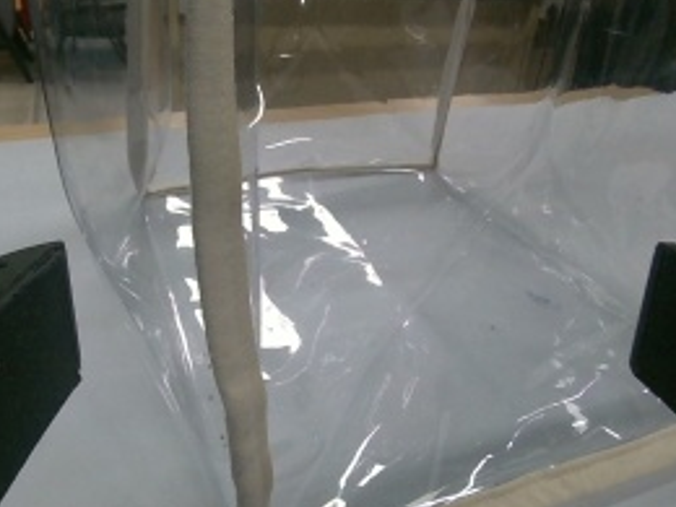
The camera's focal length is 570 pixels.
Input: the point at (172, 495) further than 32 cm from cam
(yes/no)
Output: no
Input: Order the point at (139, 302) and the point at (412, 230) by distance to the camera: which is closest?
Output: point at (139, 302)
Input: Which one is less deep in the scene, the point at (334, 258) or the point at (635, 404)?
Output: point at (635, 404)
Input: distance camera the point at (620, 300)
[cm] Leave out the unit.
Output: 28.7
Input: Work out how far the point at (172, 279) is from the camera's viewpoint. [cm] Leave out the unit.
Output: 25.8
